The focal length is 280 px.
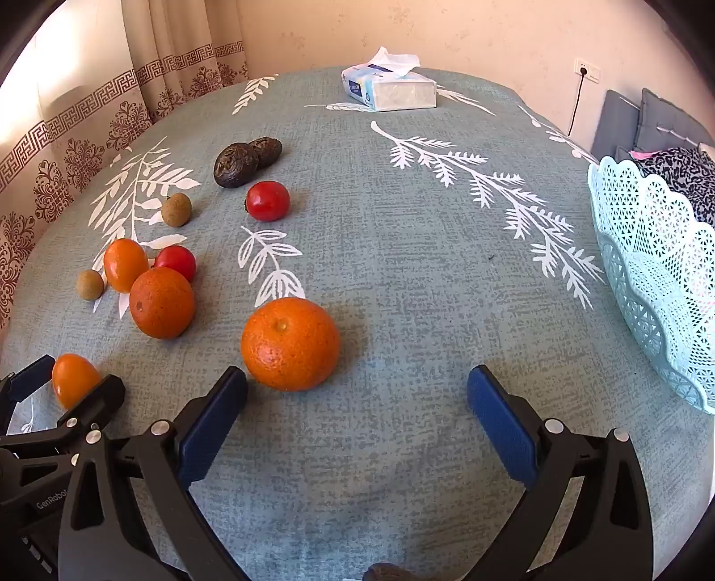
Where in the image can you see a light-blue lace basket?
(656, 276)

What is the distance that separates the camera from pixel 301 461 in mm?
90

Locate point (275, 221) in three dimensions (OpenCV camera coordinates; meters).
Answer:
(-0.054, -0.049, 0.178)

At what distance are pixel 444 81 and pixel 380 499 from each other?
57.6 cm

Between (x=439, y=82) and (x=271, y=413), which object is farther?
(x=439, y=82)

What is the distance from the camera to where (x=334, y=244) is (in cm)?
16.0

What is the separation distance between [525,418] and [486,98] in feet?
1.623

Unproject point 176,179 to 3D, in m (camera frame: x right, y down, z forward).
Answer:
(-0.194, -0.124, 0.235)

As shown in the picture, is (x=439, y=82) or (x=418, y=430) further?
(x=439, y=82)

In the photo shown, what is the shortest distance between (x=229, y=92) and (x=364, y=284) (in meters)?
0.540

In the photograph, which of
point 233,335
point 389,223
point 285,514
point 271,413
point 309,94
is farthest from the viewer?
point 309,94

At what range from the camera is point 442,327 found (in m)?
0.125

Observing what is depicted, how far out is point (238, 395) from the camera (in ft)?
0.329

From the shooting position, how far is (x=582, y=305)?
0.124 meters

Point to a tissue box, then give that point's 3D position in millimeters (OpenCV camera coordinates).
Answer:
[389,87], at (44, -252, 267)

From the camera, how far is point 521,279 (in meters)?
0.138

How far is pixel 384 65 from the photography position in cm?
28.9

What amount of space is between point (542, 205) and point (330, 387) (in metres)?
0.211

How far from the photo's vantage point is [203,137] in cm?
29.5

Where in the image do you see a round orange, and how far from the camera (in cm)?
(290, 343), 9.3 cm
